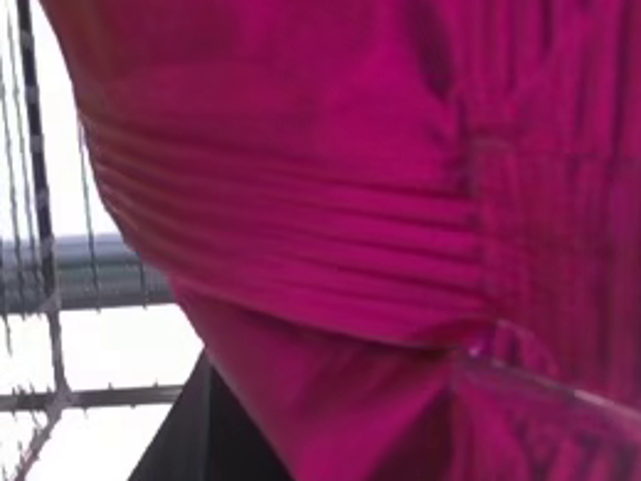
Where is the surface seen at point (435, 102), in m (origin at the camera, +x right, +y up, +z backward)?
(0.007, 0.009, -0.063)

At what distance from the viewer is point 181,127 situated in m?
0.07

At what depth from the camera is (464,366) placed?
0.208ft

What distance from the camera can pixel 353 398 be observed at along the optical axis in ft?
0.21

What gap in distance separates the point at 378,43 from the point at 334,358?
2.1cm

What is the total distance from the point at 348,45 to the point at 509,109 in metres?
0.01

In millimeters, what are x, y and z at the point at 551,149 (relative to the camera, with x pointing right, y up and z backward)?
(14, 6, -61)

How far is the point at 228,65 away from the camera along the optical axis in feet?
0.22

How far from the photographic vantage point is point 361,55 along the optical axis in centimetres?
6.4

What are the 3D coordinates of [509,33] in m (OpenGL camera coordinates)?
(0.012, 0.013, -0.062)

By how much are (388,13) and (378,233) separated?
0.047 feet

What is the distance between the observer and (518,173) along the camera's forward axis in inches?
2.42

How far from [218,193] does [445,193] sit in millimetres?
16

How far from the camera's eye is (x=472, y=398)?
6.3 centimetres

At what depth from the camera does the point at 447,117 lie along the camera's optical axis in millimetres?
63

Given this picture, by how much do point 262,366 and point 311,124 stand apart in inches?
0.67

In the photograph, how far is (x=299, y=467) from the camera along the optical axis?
6.6 cm
